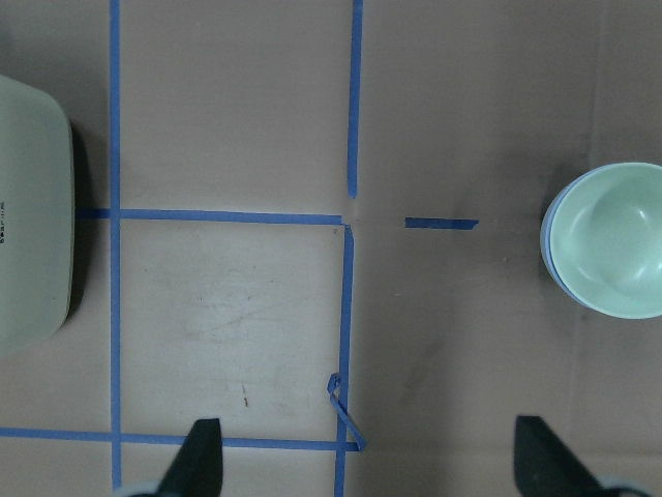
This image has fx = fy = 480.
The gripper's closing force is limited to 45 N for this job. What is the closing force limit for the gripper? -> The closing force limit is 45 N.
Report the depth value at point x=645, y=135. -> 47.5cm
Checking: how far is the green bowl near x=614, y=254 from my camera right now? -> 47.5cm
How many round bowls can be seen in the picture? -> Just one
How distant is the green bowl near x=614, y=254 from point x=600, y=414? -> 17.0cm
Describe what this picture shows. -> A brownish-grey surface marked with strips of tape is seen from above, with a round pale bowl on the right, a smooth pale green object with rounded corners on the left, and dark gripper fingers at the bottom edge.
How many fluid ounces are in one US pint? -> 16 fluid ounces
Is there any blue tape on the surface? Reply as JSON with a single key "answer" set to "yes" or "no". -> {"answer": "yes"}
